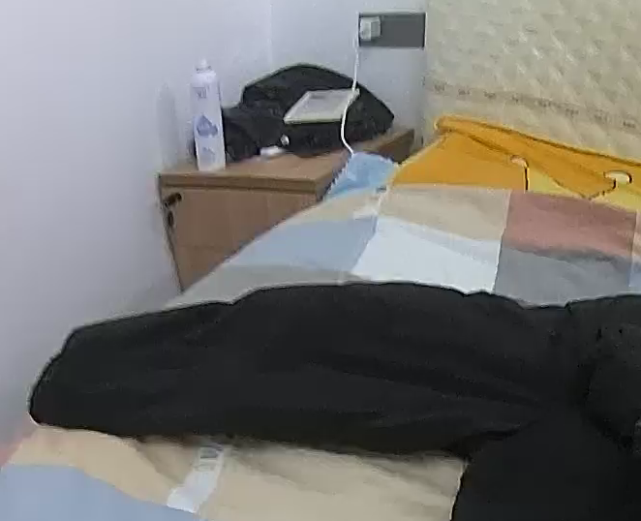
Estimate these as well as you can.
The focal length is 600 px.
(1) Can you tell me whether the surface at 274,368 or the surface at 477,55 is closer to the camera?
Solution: surface at 274,368
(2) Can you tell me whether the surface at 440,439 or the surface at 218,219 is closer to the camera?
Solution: surface at 440,439
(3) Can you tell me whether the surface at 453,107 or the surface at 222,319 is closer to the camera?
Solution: surface at 222,319
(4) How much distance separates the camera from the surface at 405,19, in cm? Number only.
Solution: 134.1
